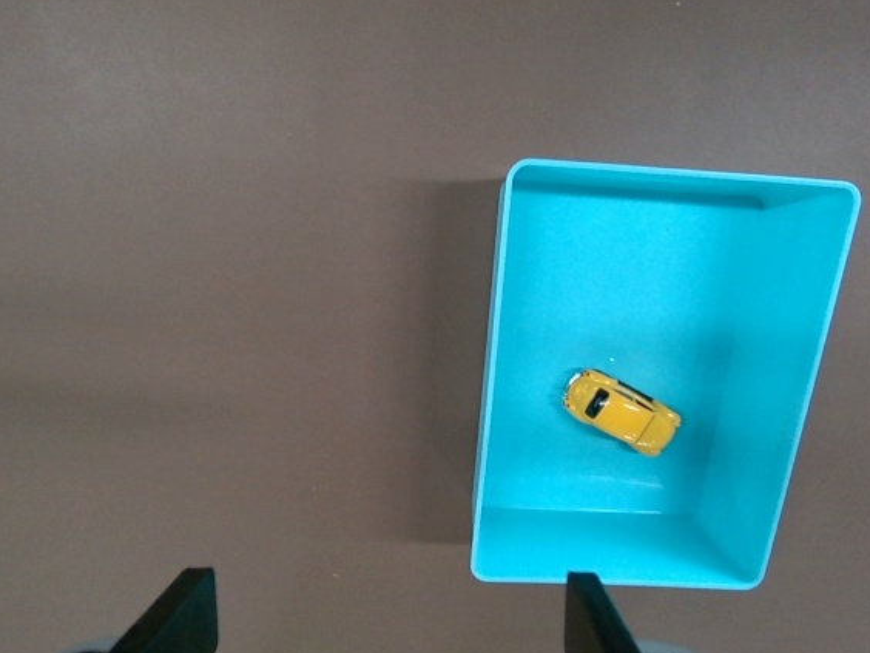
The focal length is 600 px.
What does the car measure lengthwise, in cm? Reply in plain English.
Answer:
close to 10.1 centimetres
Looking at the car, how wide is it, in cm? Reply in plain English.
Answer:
That'd be about 4.3 centimetres.
